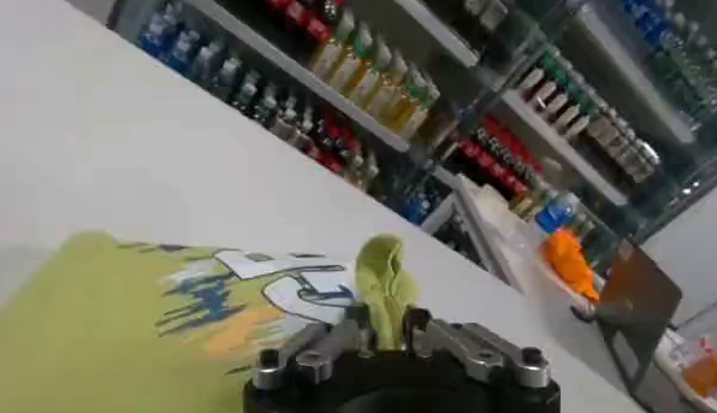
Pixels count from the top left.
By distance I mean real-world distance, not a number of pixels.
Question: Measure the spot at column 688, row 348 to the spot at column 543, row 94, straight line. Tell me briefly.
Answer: That's roughly 1.04 m.

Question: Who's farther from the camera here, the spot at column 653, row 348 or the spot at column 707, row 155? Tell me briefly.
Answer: The farther one is the spot at column 707, row 155.

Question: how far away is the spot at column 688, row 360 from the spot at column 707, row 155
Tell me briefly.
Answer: Somewhere around 0.85 m.

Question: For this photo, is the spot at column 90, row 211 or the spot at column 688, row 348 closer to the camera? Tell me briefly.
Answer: The spot at column 90, row 211 is in front.

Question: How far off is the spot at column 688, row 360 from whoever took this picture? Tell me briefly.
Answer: Roughly 1.33 m.

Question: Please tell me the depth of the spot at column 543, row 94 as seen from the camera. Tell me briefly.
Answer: 1.41 m.

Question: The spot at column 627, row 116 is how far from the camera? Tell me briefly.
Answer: Somewhere near 1.67 m.

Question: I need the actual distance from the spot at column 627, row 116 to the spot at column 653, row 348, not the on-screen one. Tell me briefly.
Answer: Estimated: 1.23 m.

